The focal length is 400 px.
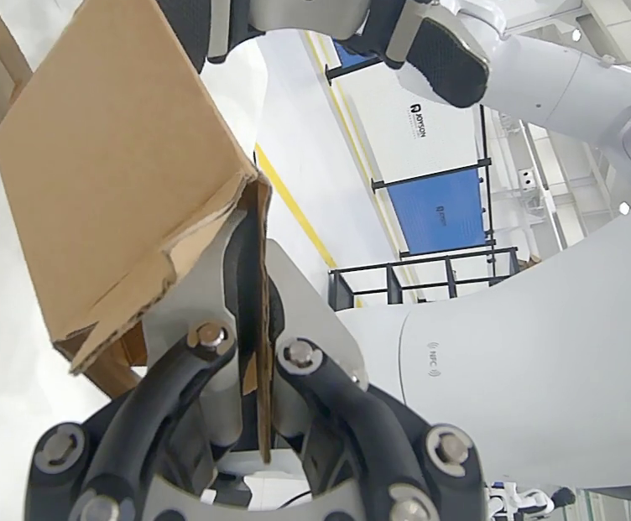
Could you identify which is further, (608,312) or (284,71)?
(284,71)

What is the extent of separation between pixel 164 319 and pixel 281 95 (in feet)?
8.248

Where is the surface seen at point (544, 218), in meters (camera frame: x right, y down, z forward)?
(2.791, -0.518, 5.246)

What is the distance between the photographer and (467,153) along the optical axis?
147.96 inches

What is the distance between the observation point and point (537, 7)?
5.057m

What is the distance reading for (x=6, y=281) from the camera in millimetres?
210

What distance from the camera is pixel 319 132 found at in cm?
296.5

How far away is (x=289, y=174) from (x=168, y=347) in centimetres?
227.7

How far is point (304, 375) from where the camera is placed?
0.085 m

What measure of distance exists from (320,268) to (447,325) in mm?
2083

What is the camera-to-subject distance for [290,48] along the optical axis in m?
2.687

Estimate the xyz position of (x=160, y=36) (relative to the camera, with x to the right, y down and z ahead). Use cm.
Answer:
(-4.6, -6.7, 11.1)

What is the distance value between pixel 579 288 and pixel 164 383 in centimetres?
42.2

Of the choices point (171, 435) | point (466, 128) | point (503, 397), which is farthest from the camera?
point (466, 128)

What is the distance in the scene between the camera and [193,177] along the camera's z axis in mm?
98

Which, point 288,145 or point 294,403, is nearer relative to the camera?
point 294,403

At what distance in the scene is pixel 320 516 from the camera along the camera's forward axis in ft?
0.200
